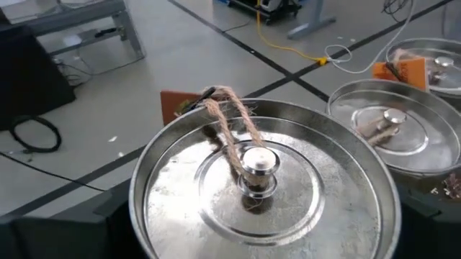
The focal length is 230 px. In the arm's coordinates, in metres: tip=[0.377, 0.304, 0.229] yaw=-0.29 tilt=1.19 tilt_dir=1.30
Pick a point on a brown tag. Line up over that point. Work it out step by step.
Brown tag: at (410, 67)
Spot straight below the gripper: (253, 172)
Offset right in the image ≈ 0.108 m
Offset up in the image ≈ 0.072 m
Image right, in the arm's axes = (cos(yaw), sin(yaw)) = (cos(-0.29), sin(-0.29)) = (0.958, -0.286)
Image up, in the arm's axes = (-sin(yaw), cos(yaw)) = (0.286, 0.958)
Move = offset right · image right + offset up · image up = 0.108 · (0.958, -0.286) + 0.072 · (0.286, 0.958) = (0.124, 0.038) m
New position = tip + move = (0.377, 0.304) + (0.124, 0.038) = (0.501, 0.342) m
Length of the move = √(0.124² + 0.038²) = 0.130 m
Lined up to begin with (within 0.02 m)? 0.130 ≥ 0.02, so no
